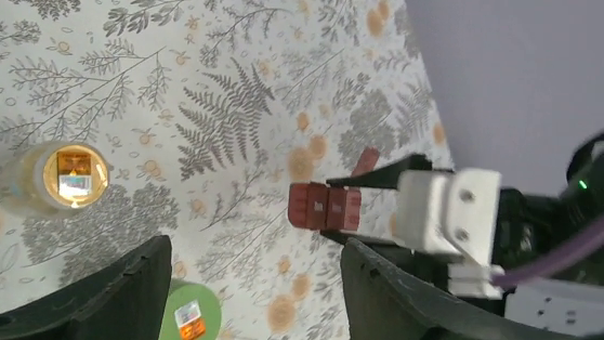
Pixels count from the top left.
gripper aperture needed for the lid at (76, 171)?

approx. 35 millimetres

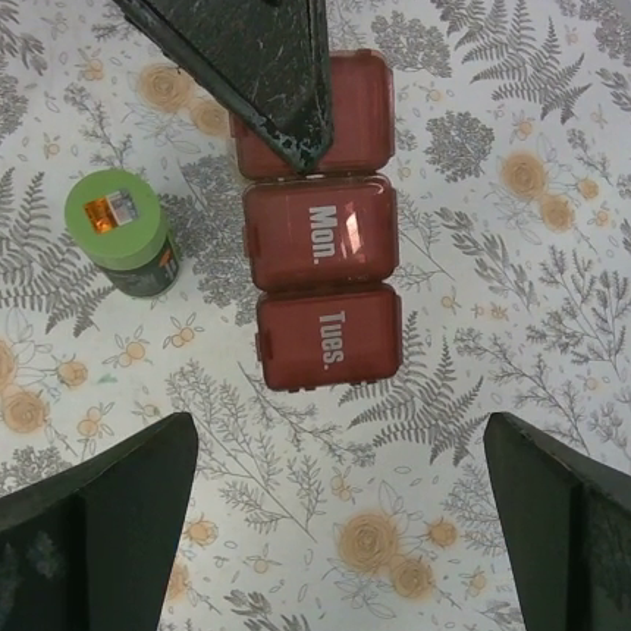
gripper aperture needed for the pill box at (342, 336)?

approx. 26 millimetres

